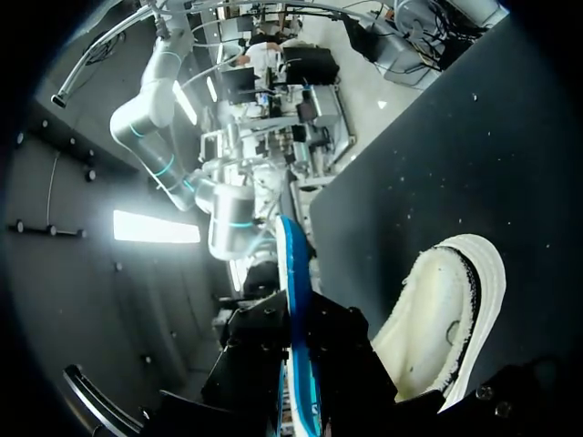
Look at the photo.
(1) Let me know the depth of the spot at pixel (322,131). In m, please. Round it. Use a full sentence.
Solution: The estimated depth of the spot at pixel (322,131) from the camera is 2.1 metres.
